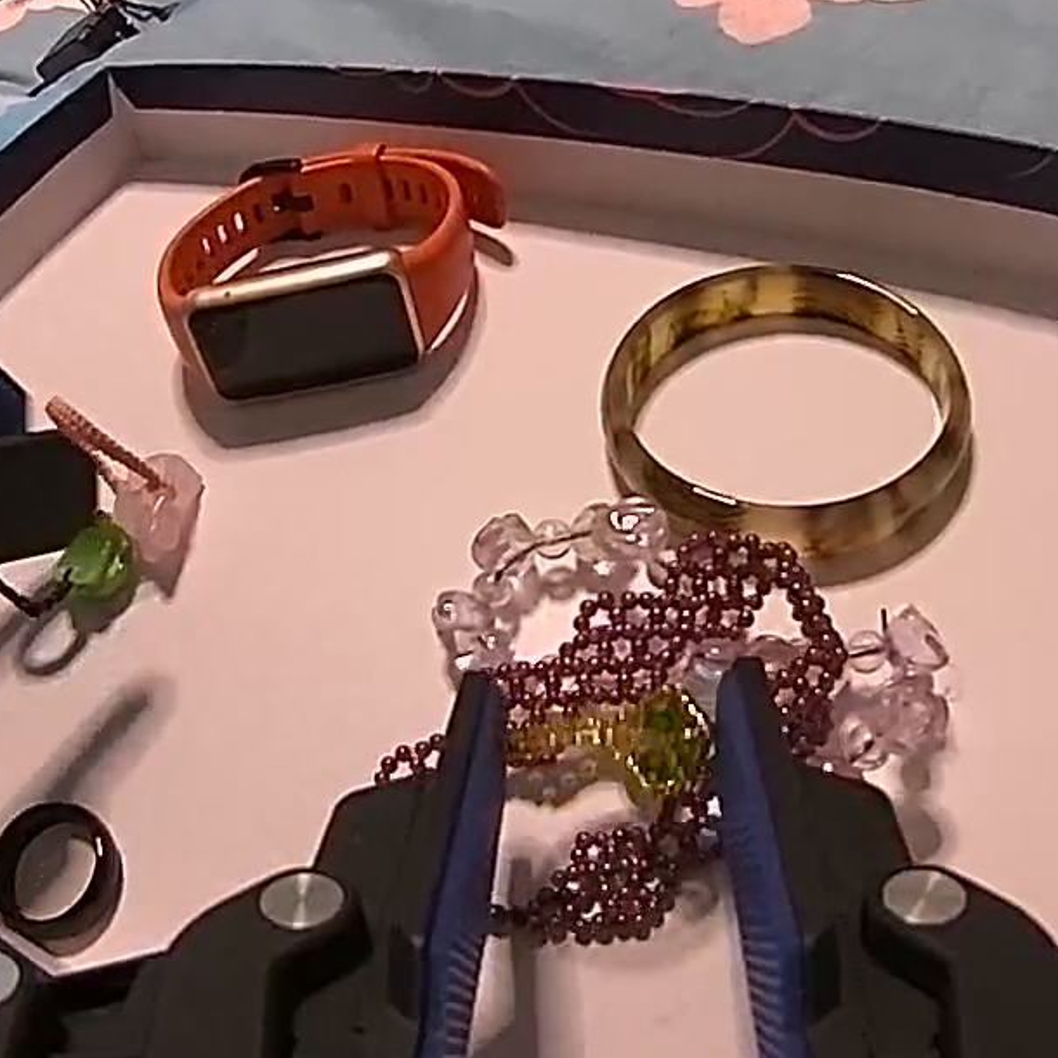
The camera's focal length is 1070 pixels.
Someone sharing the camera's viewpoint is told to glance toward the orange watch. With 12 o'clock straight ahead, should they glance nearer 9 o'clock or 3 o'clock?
9 o'clock

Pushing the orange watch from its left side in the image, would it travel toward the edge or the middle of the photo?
The middle

